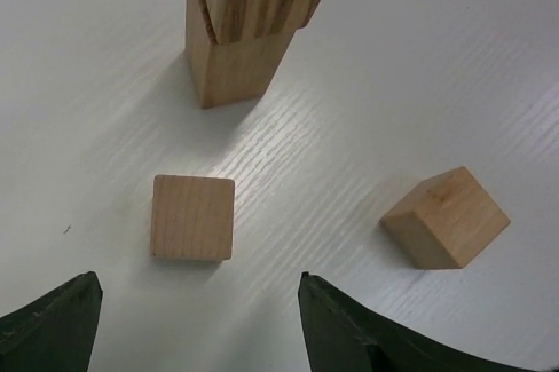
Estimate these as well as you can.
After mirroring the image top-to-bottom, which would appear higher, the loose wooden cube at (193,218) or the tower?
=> the loose wooden cube
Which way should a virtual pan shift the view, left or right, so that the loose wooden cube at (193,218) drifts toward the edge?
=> right
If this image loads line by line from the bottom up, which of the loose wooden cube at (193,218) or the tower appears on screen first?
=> the loose wooden cube
